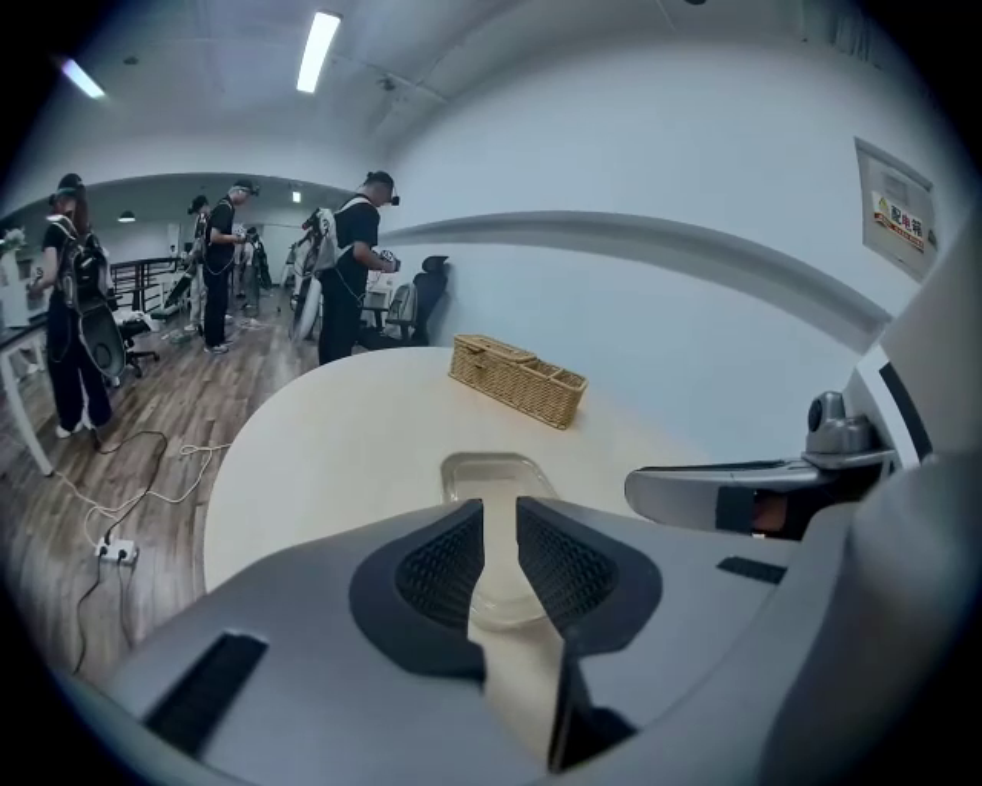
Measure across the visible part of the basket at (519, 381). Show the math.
True size ≈ 29.3 cm
Edges: (453, 350), (578, 406)
Apparent size = √((578 - 453)² + (406 - 350)²) = 137 px
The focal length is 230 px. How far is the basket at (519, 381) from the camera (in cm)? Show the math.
Distance from the camera = focal length × true size / apparent size = 230 × 29.3 / 137 = 49.2 cm
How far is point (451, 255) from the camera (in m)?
1.836
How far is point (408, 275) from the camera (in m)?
2.374
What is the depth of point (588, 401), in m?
0.641
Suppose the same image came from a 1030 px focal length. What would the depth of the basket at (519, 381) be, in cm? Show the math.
Distance from the camera = focal length × true size / apparent size = 1030 × 29.3 / 137 = 220.3 cm
